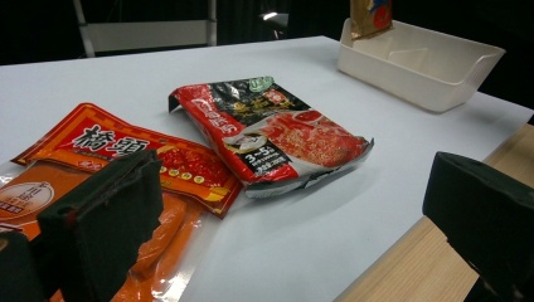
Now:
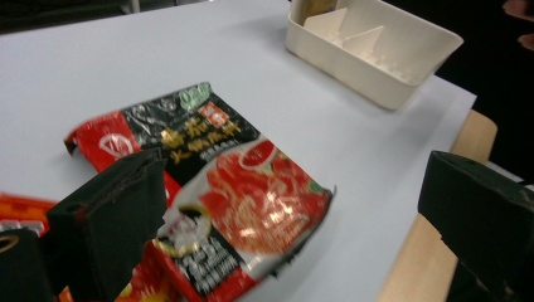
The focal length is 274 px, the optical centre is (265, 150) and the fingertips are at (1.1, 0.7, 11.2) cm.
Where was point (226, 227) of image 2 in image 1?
[279, 141]
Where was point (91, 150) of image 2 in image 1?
[186, 103]
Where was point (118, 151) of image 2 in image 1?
[203, 108]
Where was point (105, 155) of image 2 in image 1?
[194, 106]
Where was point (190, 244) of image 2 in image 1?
[251, 147]
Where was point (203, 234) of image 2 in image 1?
[261, 144]
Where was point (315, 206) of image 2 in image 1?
[354, 147]
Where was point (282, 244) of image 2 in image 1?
[323, 161]
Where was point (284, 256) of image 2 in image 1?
[324, 168]
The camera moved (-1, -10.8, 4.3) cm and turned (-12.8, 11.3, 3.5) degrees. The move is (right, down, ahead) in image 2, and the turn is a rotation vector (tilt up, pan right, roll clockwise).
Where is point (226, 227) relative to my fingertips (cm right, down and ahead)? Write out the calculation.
Same point in image 1: (279, 141)
Lens distortion: small
Without the rotation = (279, 141) rotated by (12.8, -11.3, -3.5) degrees = (221, 78)
Parallax in y = 78 − 227 = -149 px
Pixels from centre = 78 − 150 = -72 px
Depth = (focal length × move down − pixels from centre × move ahead) / parallax = (274 × (-10.8) − (-72) × 4.3) / (-149) = (-2959.2 − (-309.6)) / (-149) = -2649.6 / (-149) = 17.8 cm
Right of the camera = (x − centre x) × depth / focal length = (226 − 265) × 17.8 / 274 = -2.5 cm
Down from the camera = (y − centre y) × depth / focal length = (227 − 150) × 17.8 / 274 = 5.0 cm
From the fingertips = (right, down, depth) − fingertips = (-2.5, 5.0, 17.8) − (1.1, 0.7, 11.2) = (-3.6, 4.3, 6.6) cm
Would closing now pinch that exact spot? no
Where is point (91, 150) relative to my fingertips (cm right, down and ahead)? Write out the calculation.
Same point in image 1: (186, 103)
Lens distortion: small
Without the rotation = (186, 103) rotated by (12.8, -11.3, -3.5) degrees = (110, 37)
Parallax in y = 37 − 150 = -113 px
Pixels from centre = 37 − 150 = -113 px
Depth = (focal length × move down − pixels from centre × move ahead) / parallax = (274 × (-10.8) − (-113) × 4.3) / (-113) = (-2959.2 − (-485.9)) / (-113) = -2473.3 / (-113) = 21.9 cm
Right of the camera ≈ -14.1 cm
Down from the camera ≈ 0.0 cm
From the fingertips = (right, down, depth) − fingertips = (-14.1, 0.0, 21.9) − (1.1, 0.7, 11.2) = (-15.2, -0.7, 10.7) cm
Would closing now pinch that exact spot? no
